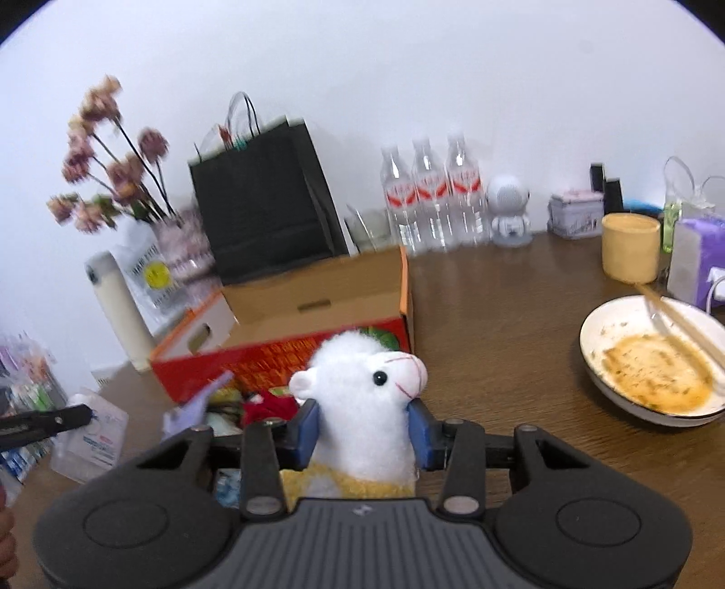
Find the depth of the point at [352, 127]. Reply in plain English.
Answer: The depth of the point at [352, 127] is 58 centimetres.
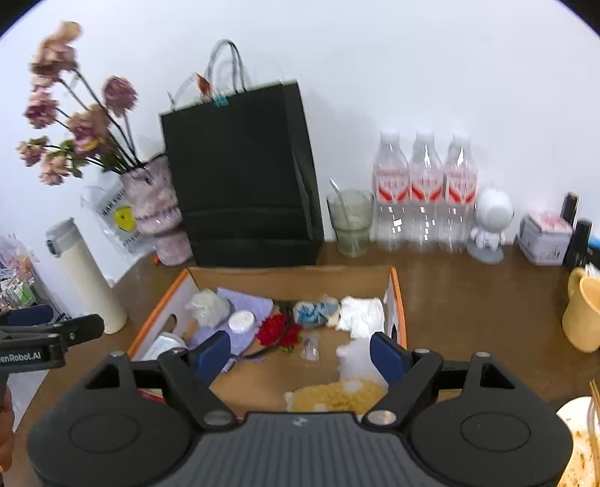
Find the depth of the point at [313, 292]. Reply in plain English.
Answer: The depth of the point at [313, 292] is 42 centimetres.
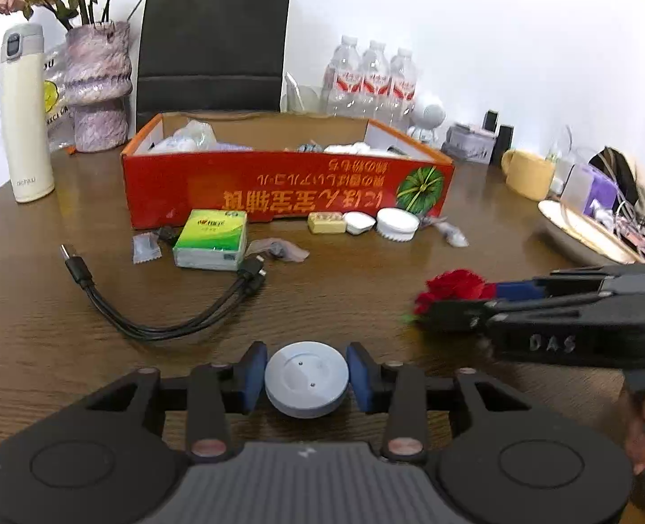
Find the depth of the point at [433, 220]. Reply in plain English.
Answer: The depth of the point at [433, 220] is 35 centimetres.
